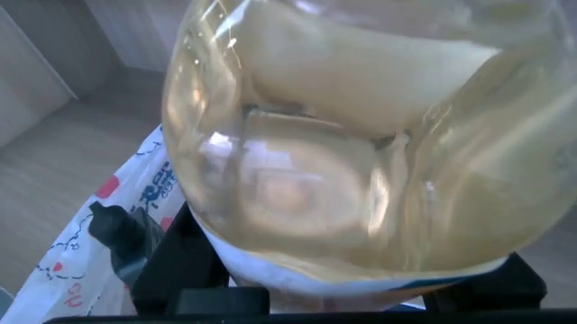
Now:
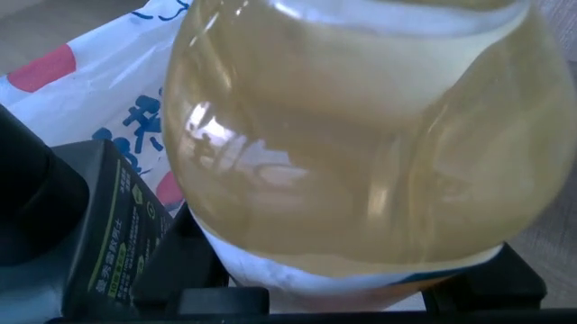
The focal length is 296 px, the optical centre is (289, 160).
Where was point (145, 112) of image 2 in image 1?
[148, 193]
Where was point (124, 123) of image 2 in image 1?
[140, 200]
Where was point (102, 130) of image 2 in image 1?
[132, 206]
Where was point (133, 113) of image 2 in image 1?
[143, 195]
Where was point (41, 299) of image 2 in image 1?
[141, 260]
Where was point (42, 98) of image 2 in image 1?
[111, 199]
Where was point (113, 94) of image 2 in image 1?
[136, 190]
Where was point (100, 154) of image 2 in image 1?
[142, 215]
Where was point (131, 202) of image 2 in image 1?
[155, 230]
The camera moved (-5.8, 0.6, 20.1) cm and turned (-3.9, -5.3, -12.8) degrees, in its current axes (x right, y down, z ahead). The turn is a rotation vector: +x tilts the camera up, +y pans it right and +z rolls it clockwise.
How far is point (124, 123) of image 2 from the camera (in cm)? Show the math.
Same point in image 1: (140, 200)
Lens distortion: small
Corrected for the turn = (140, 200) rotated by (3.9, 5.3, 12.8) degrees = (170, 149)
Parallax in x = 170 - 124 = 46 px
Pixels from centre = 170 - 289 = -119 px
Depth = (focal length * move right - pixels from centre * move ahead) / parallax = (296 * (-5.8) - (-119) * 20.1) / 46 = (-1716.8 - (-2391.9)) / 46 = 675.1 / 46 = 14.7 cm
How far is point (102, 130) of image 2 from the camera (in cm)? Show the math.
Same point in image 1: (132, 206)
Lens distortion: small
Corrected for the turn = (132, 206) rotated by (3.9, 5.3, 12.8) degrees = (162, 153)
Parallax in x = 162 - 102 = 60 px
Pixels from centre = 162 - 289 = -127 px
Depth = (focal length * move right - pixels from centre * move ahead) / parallax = (296 * (-5.8) - (-127) * 20.1) / 60 = (-1716.8 - (-2552.7)) / 60 = 835.9 / 60 = 13.9 cm
